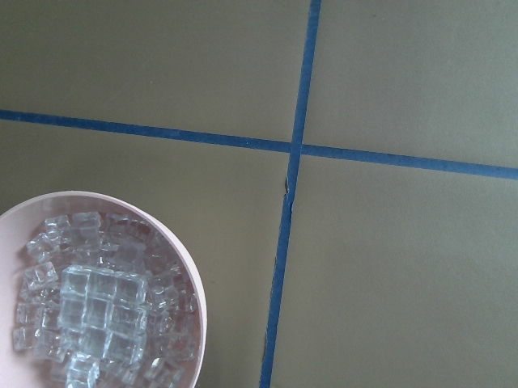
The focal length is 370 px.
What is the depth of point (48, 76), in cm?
38.9
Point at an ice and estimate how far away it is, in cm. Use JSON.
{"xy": [38, 276], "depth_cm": 32.8}
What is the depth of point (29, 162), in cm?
38.8
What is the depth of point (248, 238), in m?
0.364
